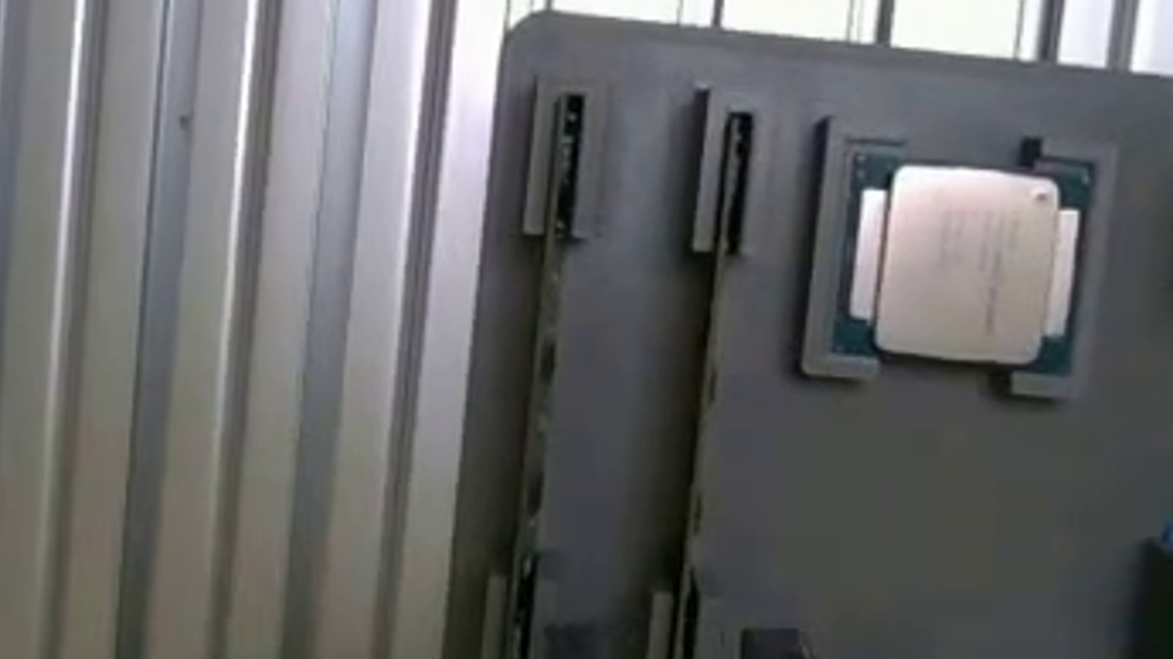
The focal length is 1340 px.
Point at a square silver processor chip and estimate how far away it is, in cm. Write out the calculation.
Position in the image: (974, 249)
Edges: (963, 362), (984, 172)
Size in the image = sqrt((984 - 963)^2 + (362 - 172)^2) = 191 px
True size: about 4.2 cm
Depth = focal length * true size / size in the image = 1340 * 4.2 / 191 = 29.5 cm
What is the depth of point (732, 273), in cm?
30.6
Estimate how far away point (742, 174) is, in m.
0.285
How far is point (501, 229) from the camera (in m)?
0.311
